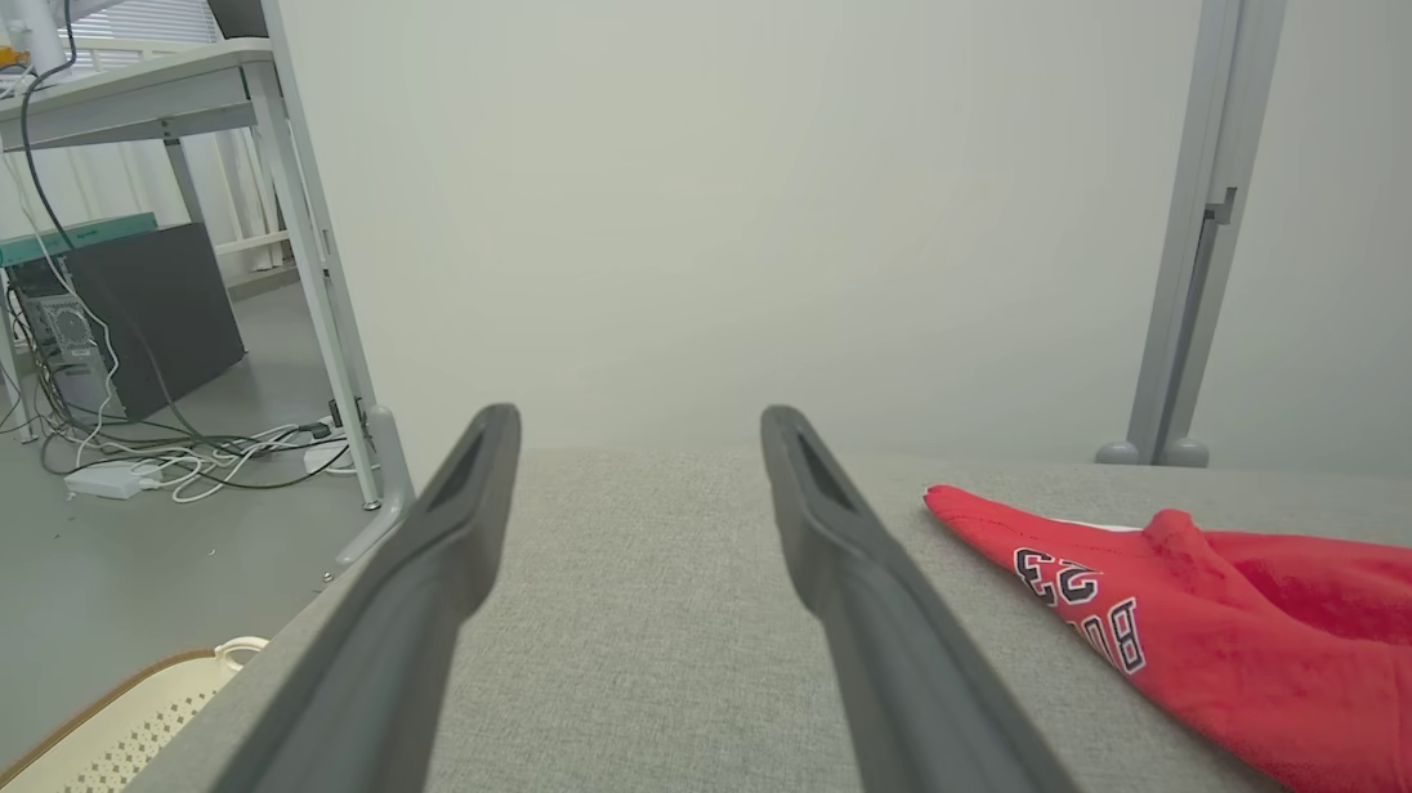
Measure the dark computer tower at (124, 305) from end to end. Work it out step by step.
Physical size ≈ 43.8 cm
Opposite edges: (104, 242), (158, 410)
Size in pixels = √((158 − 104)² + (410 − 242)²) = 176 px
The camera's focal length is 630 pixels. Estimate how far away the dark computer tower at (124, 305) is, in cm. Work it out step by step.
Distance from the camera = focal length × physical size ÷ size in pixels = 630 × 43.8 ÷ 176 = 156.8 cm
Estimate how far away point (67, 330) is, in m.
1.46
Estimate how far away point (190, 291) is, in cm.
171.1
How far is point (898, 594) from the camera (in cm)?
6.9
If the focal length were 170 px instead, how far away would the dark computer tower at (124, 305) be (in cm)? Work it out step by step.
Distance from the camera = focal length × physical size ÷ size in pixels = 170 × 43.8 ÷ 176 = 42.3 cm
